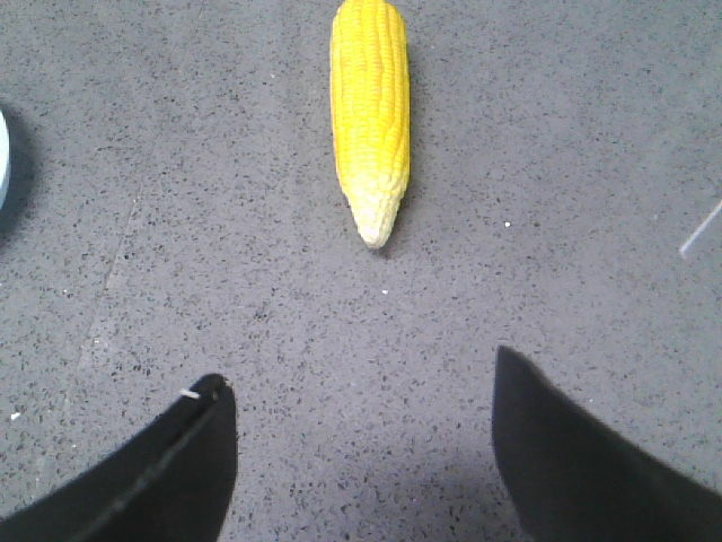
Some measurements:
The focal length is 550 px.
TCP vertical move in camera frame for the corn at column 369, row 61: Up.
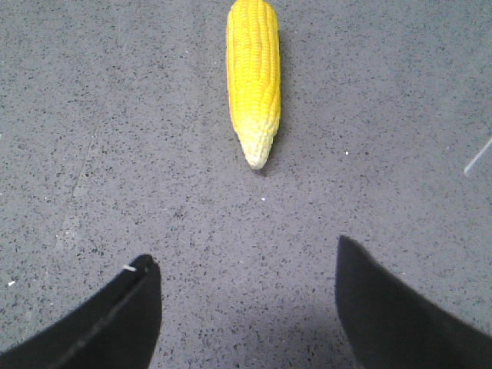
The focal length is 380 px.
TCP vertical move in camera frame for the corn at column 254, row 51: Up.
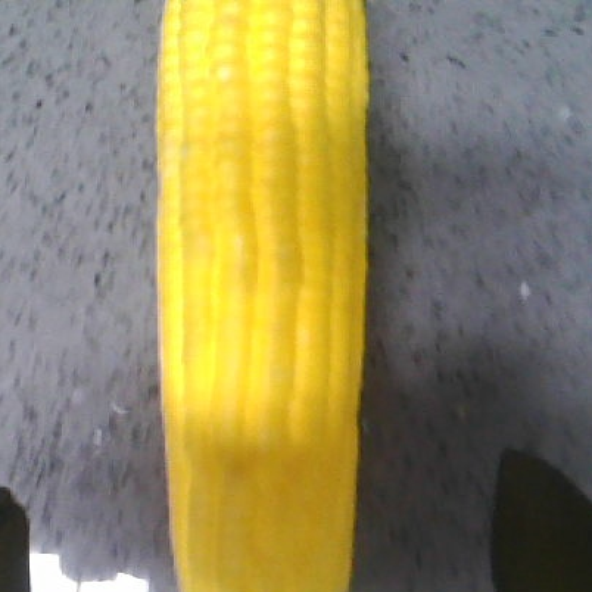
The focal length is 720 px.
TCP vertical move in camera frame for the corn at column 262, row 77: Up.
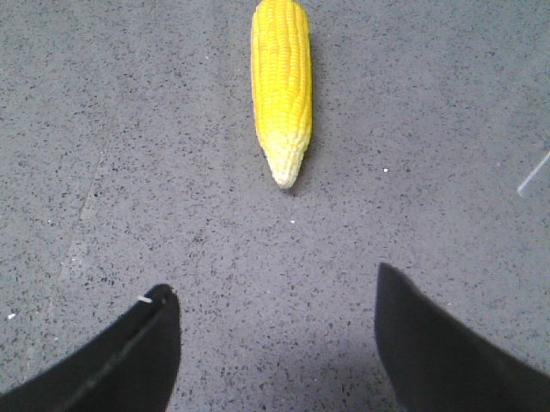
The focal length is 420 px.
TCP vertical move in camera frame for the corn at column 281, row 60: Up.
